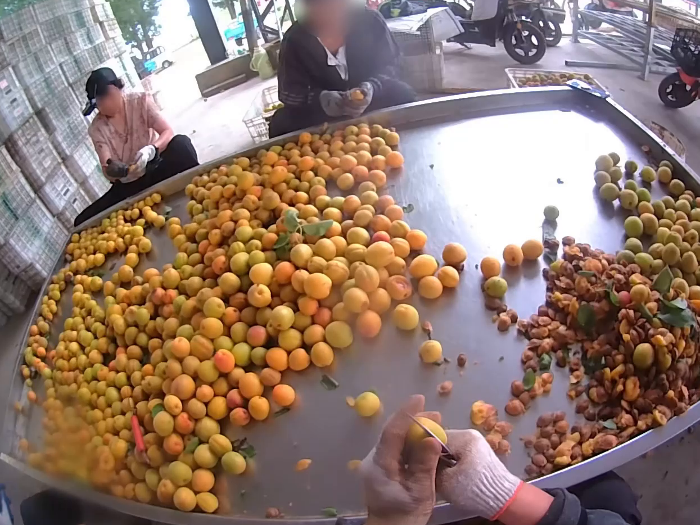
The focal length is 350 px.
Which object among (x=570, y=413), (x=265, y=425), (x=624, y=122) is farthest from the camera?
(x=624, y=122)

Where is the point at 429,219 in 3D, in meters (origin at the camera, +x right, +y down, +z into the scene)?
(0.171, -0.095, 0.737)

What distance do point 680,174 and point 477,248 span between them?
2.234ft

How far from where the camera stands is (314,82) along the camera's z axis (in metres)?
1.089

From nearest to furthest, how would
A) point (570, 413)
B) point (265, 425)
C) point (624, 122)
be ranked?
point (570, 413) → point (265, 425) → point (624, 122)

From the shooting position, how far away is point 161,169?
4.804ft

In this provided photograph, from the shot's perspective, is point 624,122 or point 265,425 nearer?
point 265,425

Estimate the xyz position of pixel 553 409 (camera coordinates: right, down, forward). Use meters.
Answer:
(0.297, 0.219, 0.413)

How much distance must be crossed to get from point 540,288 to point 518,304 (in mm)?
58

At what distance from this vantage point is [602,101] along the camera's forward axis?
86.8cm

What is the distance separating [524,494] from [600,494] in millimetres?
172

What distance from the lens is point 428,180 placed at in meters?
0.823

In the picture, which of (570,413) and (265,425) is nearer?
(570,413)

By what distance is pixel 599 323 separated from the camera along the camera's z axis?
1.480 feet

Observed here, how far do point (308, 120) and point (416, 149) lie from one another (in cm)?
38.7

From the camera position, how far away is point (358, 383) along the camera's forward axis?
0.534 metres

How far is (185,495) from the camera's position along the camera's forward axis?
40.9 cm

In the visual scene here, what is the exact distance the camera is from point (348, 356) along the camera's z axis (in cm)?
57.0

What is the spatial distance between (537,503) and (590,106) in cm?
121.6

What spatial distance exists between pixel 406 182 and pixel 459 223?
0.198 meters

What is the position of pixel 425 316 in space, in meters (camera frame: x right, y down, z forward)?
(0.132, 0.095, 0.593)

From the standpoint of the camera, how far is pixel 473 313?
0.563 meters
